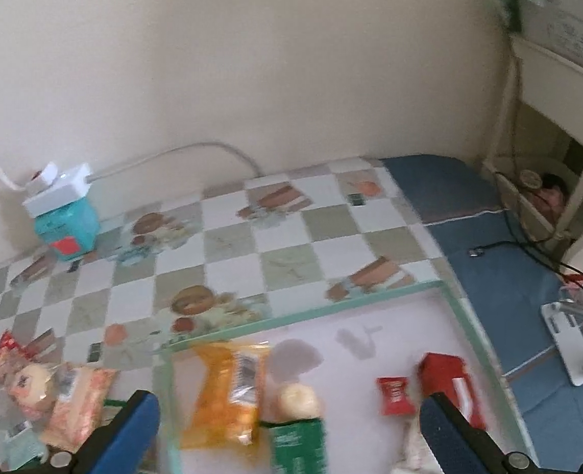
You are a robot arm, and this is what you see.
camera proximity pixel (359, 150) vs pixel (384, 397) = pixel (384, 397)
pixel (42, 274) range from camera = 393 millimeters
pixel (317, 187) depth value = 460 millimeters
